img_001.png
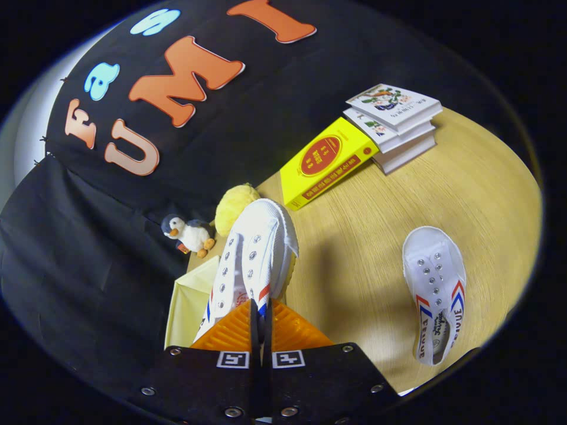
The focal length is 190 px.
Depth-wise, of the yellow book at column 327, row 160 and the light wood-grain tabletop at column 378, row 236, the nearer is the light wood-grain tabletop.
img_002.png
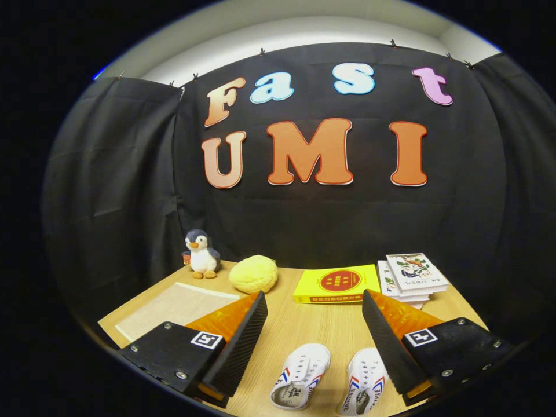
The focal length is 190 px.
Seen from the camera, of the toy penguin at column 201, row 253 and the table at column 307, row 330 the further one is the toy penguin.
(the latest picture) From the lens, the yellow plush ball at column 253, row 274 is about 559 mm away.
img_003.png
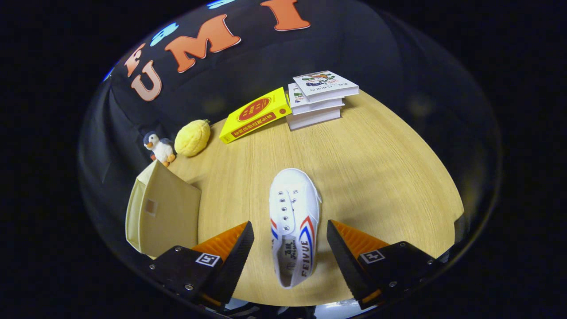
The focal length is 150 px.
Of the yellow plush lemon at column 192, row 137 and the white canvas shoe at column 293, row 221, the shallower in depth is the white canvas shoe.
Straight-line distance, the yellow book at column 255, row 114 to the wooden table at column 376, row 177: 380 mm.
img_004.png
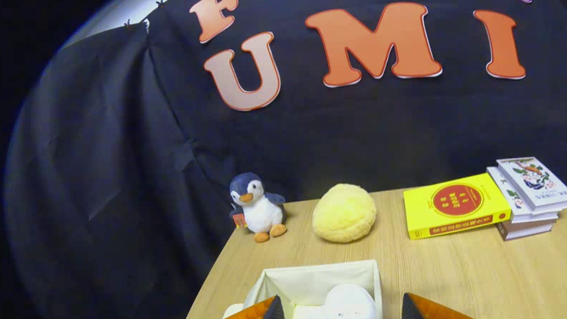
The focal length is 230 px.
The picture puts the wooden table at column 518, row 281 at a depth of 206 mm.
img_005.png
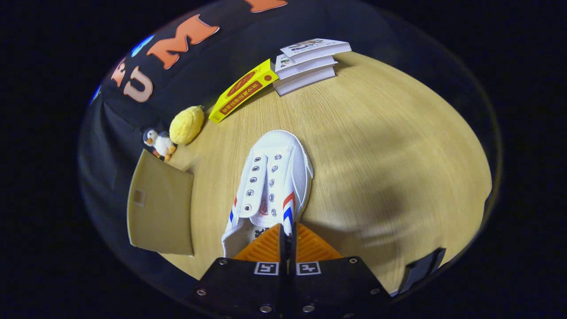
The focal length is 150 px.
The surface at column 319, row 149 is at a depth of 191 mm.
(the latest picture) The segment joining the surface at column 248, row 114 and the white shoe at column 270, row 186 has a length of 274 mm.
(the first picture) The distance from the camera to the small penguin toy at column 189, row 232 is 653 mm.
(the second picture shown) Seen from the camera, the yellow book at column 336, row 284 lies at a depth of 482 mm.
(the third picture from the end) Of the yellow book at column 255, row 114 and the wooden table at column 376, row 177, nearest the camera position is the wooden table.
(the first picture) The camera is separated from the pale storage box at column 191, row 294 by 369 mm.
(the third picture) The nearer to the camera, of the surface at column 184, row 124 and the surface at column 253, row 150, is the surface at column 253, row 150.
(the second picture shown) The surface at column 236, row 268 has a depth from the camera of 576 mm.
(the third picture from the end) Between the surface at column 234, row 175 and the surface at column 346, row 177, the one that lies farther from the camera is the surface at column 234, row 175.
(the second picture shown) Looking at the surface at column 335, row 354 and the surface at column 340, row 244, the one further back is the surface at column 340, row 244.
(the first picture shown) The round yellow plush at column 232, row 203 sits 511 mm from the camera.
